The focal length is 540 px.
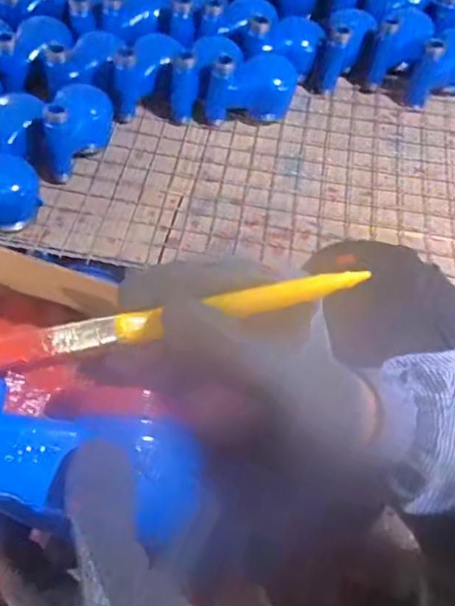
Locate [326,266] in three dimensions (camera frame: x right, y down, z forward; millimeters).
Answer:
(73, -27, 412)

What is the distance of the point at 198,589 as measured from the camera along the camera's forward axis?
2.141 feet

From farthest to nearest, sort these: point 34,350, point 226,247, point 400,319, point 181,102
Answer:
point 181,102 > point 226,247 > point 400,319 > point 34,350

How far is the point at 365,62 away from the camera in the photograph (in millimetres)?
885

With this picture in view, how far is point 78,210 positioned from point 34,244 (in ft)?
0.26

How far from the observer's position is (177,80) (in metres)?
0.78

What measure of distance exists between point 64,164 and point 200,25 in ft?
0.99

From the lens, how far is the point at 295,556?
68.1cm

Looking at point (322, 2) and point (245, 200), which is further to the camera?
point (322, 2)

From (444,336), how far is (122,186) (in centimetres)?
49.2

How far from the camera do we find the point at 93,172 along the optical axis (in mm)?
747

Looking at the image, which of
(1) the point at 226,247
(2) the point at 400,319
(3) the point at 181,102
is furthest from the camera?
(3) the point at 181,102

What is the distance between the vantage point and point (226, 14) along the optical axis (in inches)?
32.40

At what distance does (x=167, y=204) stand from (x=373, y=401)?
19.91 inches

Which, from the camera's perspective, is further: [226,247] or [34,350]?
[226,247]

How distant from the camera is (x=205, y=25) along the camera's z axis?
830 mm

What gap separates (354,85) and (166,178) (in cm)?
35.6

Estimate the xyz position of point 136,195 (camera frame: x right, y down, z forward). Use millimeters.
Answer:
(-124, -145, 737)

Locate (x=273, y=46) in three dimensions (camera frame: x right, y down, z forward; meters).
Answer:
(0.066, -0.376, 0.829)

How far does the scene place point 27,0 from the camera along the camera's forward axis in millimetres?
840

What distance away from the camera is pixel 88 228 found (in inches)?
27.11

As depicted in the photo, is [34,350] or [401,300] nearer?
[34,350]

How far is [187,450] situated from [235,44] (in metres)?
0.73
